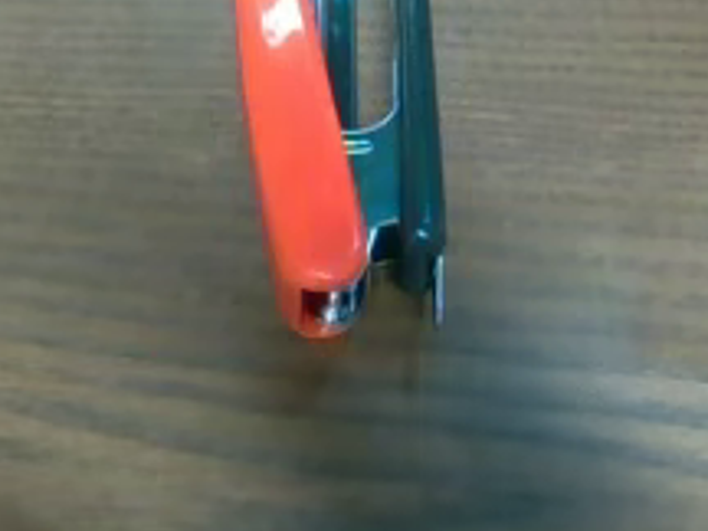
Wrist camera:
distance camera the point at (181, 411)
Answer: 189mm.
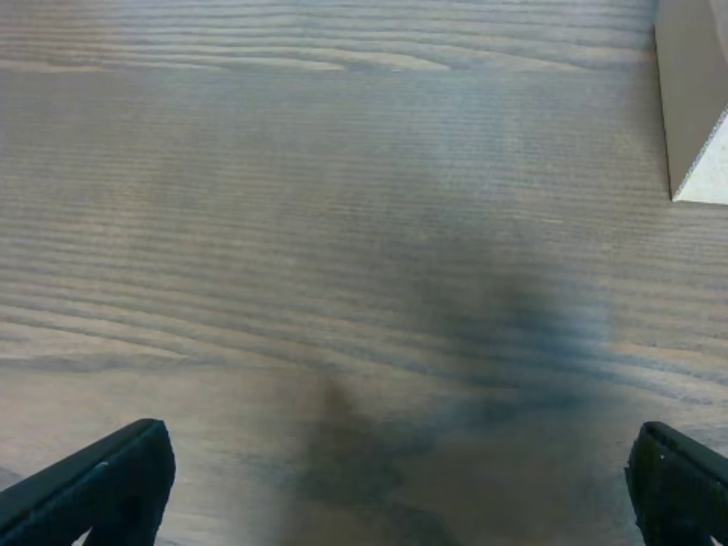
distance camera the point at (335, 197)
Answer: 240mm.
